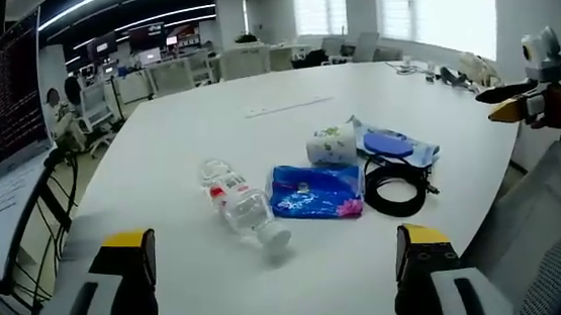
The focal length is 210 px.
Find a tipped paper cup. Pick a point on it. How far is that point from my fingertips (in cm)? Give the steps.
Where the fingertips would meet: pixel (265, 222), depth ≈ 12.4 cm
Tipped paper cup: pixel (333, 144), depth ≈ 33.3 cm
Forward = object depth − fingertip depth = 33.3 − 12.4 = 20.9 cm
Right of the fingertips ≈ 10.4 cm
Down from the fingertips ≈ -4.3 cm
Total distance = √(forward² + right² + down²) = √(20.9² + 10.4² + (-4.3)²) = 23.7 cm
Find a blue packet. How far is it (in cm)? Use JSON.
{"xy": [315, 190], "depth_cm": 29.9}
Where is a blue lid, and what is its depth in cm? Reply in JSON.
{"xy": [394, 143], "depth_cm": 37.6}
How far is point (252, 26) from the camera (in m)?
6.276
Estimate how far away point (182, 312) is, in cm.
15.5
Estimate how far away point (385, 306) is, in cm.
14.0
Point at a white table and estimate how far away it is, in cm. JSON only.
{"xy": [329, 295], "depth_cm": 16.7}
